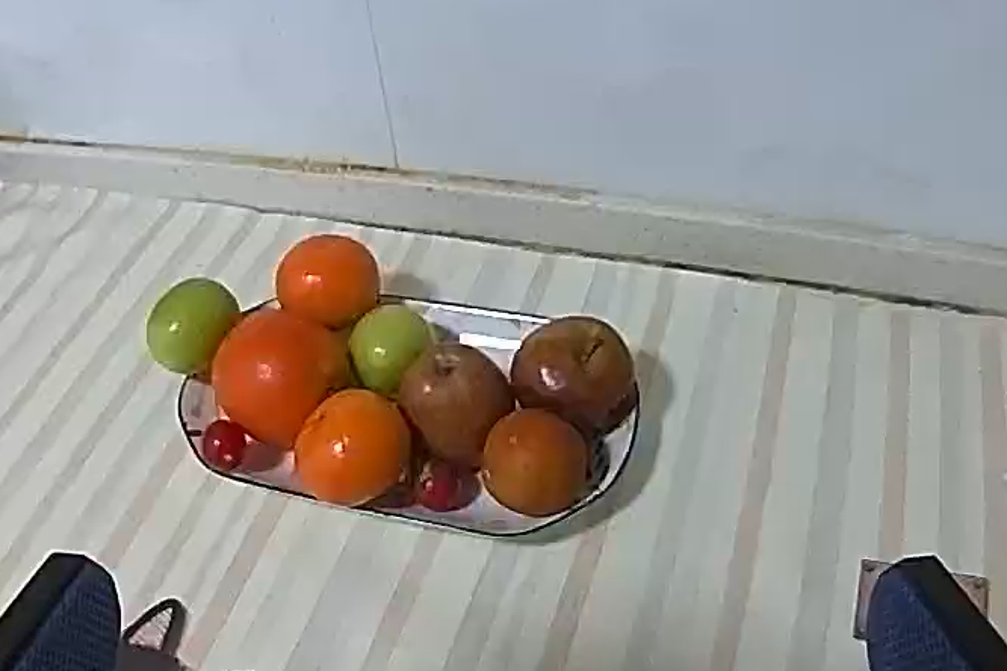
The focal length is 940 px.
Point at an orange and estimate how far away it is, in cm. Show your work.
Position in the image: (357, 443)
Edge pixels: (295, 448), (410, 448)
Size in the image = 410 − 295 = 115 px
Real size ≈ 6.0 cm
Distance = focal length × real size / size in the image = 940 × 6.0 / 115 = 49.0 cm
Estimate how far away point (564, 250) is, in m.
0.660
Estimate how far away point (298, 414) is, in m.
0.502
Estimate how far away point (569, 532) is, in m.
0.495
